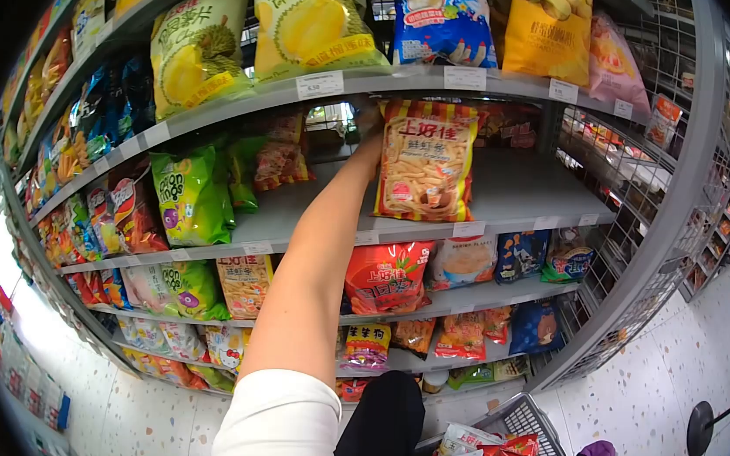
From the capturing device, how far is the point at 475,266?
0.522 metres

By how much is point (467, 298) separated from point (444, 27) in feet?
1.662

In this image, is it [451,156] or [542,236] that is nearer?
[451,156]

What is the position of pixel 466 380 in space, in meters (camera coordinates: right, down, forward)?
(0.351, 0.536, 0.786)

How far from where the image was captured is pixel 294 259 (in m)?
0.251

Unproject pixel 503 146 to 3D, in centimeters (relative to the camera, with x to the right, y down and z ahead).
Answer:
(36.7, -22.6, 63.1)

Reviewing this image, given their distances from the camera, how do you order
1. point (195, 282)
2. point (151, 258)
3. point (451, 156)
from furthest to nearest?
point (195, 282) > point (151, 258) > point (451, 156)

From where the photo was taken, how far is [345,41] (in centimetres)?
23.5

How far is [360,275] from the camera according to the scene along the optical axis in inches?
16.25

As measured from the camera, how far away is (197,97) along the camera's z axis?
0.264 m

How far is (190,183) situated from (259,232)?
152 millimetres

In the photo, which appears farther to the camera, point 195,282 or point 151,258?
point 195,282

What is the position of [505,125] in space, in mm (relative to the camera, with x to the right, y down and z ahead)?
(363, -274, 598)

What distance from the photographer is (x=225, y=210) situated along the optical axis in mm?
451

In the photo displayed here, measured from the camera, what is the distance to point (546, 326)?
1.845 ft

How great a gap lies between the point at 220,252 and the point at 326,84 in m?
0.325

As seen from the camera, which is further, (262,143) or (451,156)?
(262,143)

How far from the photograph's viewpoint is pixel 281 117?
1.793ft

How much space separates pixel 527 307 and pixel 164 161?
34.88 inches

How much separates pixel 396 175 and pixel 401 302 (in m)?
0.218

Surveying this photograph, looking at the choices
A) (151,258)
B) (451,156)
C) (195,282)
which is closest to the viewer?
(451,156)

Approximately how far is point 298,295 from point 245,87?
0.265 meters

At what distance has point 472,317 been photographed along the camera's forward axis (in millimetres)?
645
